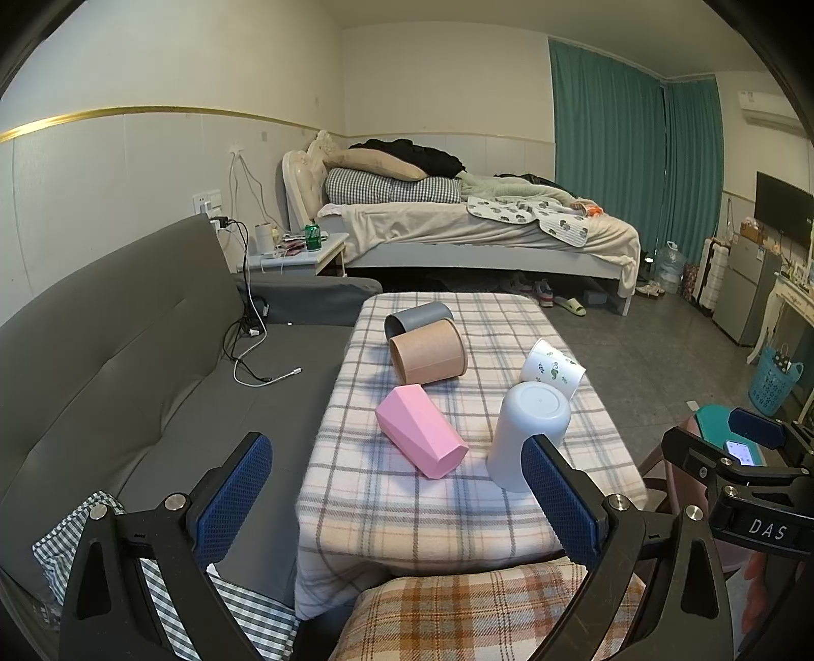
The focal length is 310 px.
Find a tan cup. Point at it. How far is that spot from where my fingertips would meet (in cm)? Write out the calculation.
Where the fingertips would meet: at (394, 430), depth ~ 13.1 cm
Tan cup: at (428, 354), depth ~ 41.0 cm
Forward = object depth - fingertip depth = 41.0 - 13.1 = 27.9 cm
Right of the fingertips ~ 4.3 cm
Down from the fingertips ~ -2.7 cm
Distance = sqrt(forward**2 + right**2 + down**2) = sqrt(27.9**2 + 4.3**2 + (-2.7)**2) = 28.4 cm
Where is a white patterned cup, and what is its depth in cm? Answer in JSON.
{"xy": [547, 363], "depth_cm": 38.9}
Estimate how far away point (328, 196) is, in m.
1.74
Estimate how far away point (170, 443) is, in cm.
59.9
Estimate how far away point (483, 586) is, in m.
0.20
